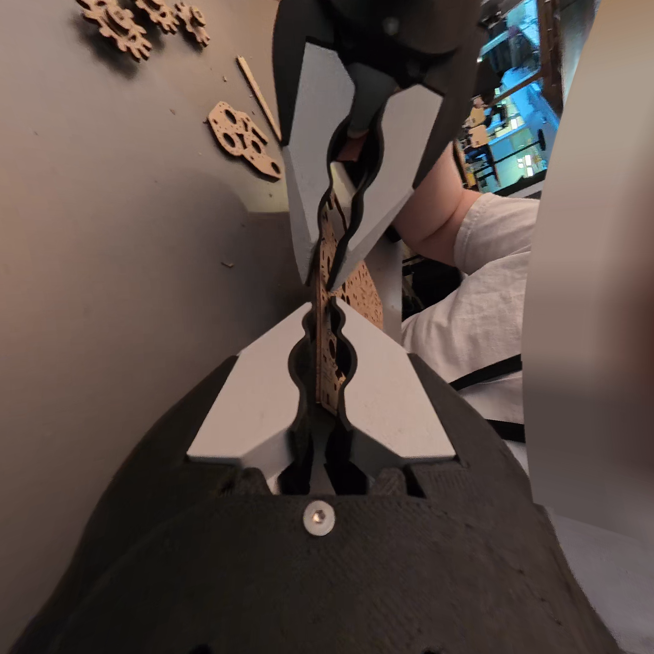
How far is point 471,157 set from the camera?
469.0 cm

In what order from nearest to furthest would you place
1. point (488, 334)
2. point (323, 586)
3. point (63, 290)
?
point (323, 586), point (63, 290), point (488, 334)

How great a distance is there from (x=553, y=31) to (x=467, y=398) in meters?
7.074

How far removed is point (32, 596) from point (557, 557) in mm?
134

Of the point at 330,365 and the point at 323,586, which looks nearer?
the point at 323,586

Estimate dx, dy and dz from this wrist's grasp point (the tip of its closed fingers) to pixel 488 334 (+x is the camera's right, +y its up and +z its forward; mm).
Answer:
(177, -23, 148)

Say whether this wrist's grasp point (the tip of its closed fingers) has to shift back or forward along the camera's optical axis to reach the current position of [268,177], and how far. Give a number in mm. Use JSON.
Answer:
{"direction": "forward", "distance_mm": 62}

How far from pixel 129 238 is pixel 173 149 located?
2.55 inches

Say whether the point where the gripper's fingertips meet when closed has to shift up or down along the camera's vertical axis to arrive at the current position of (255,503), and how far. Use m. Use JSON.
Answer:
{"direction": "down", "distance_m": 0.048}

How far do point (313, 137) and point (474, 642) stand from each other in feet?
0.517

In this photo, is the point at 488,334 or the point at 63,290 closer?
the point at 63,290

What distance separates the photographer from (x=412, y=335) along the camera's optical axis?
1.223ft

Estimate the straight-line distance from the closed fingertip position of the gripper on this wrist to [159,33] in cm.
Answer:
18.7

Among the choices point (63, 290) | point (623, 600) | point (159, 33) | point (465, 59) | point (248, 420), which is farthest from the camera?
point (623, 600)

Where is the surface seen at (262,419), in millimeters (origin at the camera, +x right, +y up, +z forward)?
(-17, -25, 73)

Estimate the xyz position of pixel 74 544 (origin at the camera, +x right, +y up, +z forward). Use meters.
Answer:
(-0.081, -0.070, 0.088)

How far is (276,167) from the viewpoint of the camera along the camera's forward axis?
22.5 centimetres

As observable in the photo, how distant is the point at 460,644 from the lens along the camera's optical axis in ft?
0.123

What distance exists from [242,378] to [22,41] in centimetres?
16.0

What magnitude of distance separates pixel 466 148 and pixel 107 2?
5.332 m

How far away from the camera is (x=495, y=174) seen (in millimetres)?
4924

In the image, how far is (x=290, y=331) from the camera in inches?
4.24

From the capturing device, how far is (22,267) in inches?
3.67

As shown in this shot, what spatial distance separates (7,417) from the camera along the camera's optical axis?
0.273 feet

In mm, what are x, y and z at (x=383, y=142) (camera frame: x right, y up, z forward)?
(27, 86, 128)

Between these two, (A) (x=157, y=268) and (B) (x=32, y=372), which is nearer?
(B) (x=32, y=372)

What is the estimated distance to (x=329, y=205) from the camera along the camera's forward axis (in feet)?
0.668
